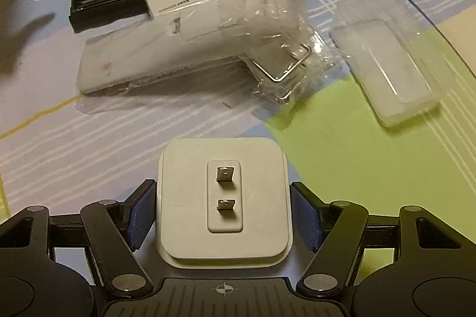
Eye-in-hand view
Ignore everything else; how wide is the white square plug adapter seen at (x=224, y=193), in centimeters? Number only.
5.1
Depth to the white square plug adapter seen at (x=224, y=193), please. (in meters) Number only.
0.123
